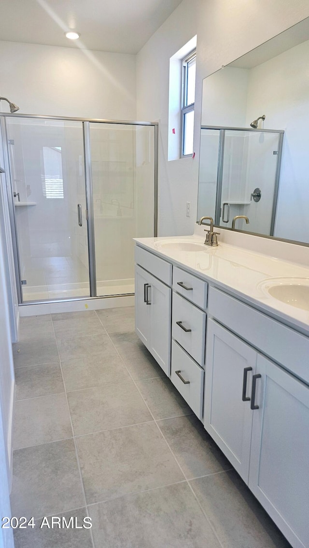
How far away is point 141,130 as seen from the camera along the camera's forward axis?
3.60 meters

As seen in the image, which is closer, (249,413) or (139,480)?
(249,413)

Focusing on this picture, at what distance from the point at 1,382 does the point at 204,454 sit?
97 cm

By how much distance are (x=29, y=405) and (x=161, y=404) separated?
744 millimetres

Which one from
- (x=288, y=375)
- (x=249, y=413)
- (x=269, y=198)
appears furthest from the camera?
(x=269, y=198)

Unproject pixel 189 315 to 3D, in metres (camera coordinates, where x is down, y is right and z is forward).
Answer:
(0.21, 0.17, 1.73)

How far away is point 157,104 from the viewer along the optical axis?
3.37 meters

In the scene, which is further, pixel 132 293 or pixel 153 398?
pixel 132 293

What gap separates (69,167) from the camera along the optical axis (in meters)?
3.81

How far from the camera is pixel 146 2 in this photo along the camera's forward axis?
2.70 meters

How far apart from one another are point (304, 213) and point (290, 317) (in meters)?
0.76

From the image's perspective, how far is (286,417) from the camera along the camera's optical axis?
3.45ft

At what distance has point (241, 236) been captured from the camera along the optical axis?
212 cm

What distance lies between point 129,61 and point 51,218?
1.92 m

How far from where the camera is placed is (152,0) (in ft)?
8.75

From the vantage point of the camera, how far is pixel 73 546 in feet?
3.94

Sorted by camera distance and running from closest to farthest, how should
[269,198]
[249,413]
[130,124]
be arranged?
[249,413]
[269,198]
[130,124]

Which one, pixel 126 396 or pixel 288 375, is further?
pixel 126 396

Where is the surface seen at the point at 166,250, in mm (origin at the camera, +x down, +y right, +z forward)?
(-140, 71, 2127)

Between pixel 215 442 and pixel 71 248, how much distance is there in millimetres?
2814

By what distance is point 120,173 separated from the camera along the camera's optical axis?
3861 mm

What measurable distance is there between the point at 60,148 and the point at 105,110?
69cm

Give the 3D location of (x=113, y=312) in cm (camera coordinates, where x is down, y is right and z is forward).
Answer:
(39, -42, 356)
